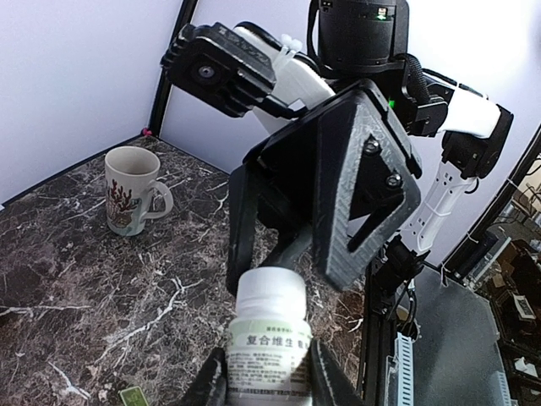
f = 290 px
**Question:** From this vantage point, how far off is the white cylindrical plastic pill bottle at pixel (270, 334) in mm?
**Answer:** 82 mm

**Question:** Checking: how far is the spot at pixel (436, 165) from my camera right now in mm?
**Answer:** 657 mm

**Question:** Is it the spot at pixel (73, 370) or the spot at pixel (421, 326) that's farther from the camera?
**Answer:** the spot at pixel (421, 326)

**Question:** Depth to the spot at pixel (190, 124), please. Give it in mm.
**Answer:** 829 mm

**Question:** Depth reading at the spot at pixel (513, 189) in mm?
**Answer:** 589 mm

**Question:** What depth does the camera see the spot at pixel (111, 55) at in mm?
**Answer:** 537 mm

**Question:** How far are the spot at pixel (190, 124) and the white cylindrical plastic pill bottle at pixel (270, 334) from each other in mm?
**Answer:** 826 mm

**Question:** How far away does the spot at pixel (467, 52) sit from the point where this was shot in mm?
**Answer:** 510 mm

